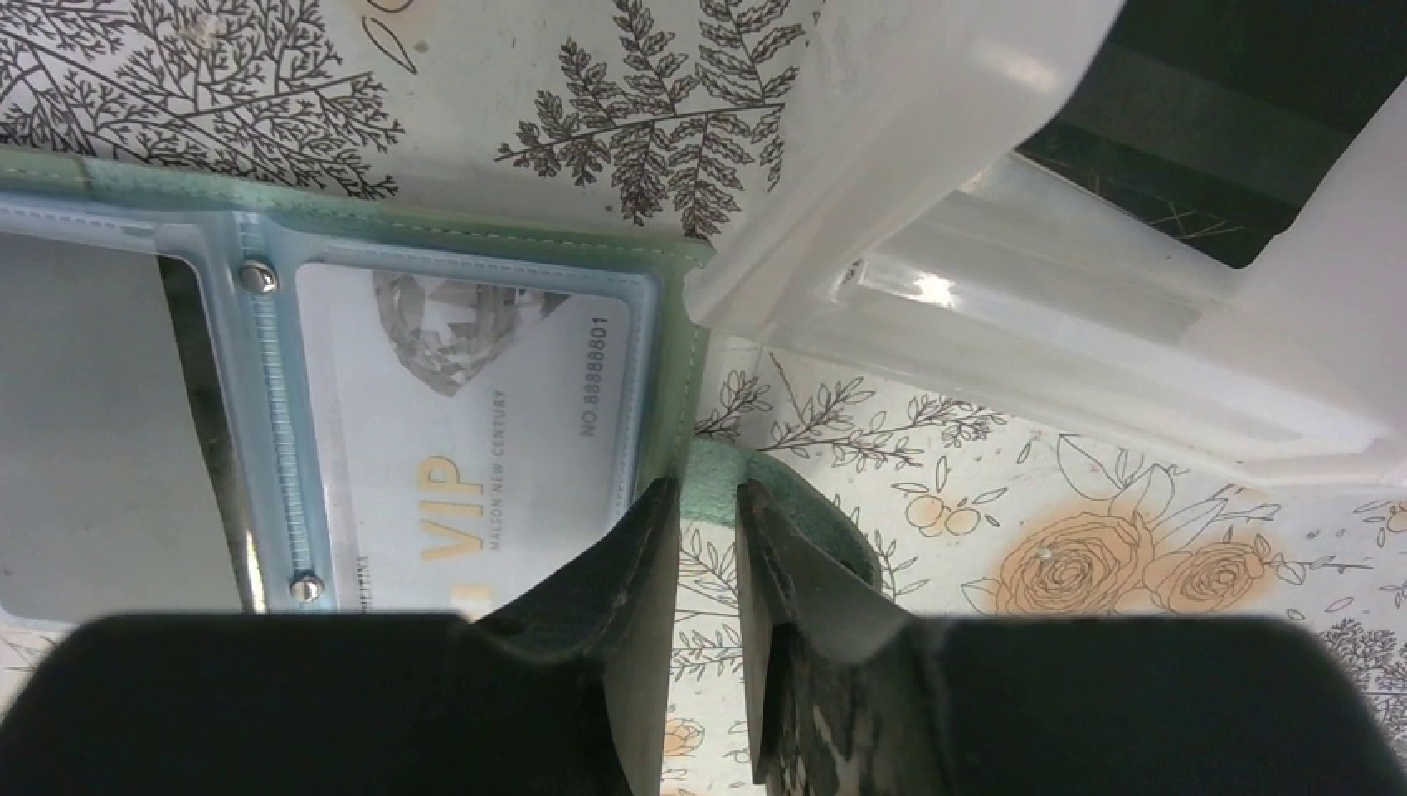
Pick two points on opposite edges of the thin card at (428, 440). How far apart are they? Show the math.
Real size ≈ 5.5 cm
Edges: (315, 439), (616, 442)
Apparent size = √((616 - 315)² + (442 - 439)²) = 301 px
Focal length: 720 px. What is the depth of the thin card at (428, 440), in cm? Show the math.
Depth = focal length · real size / apparent size = 720 · 5.5 / 301 = 13.2 cm
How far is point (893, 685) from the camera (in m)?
0.040
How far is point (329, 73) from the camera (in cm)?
11.0
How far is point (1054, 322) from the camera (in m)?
0.094
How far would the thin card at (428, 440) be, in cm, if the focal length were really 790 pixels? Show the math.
Depth = focal length · real size / apparent size = 790 · 5.5 / 301 = 14.4 cm
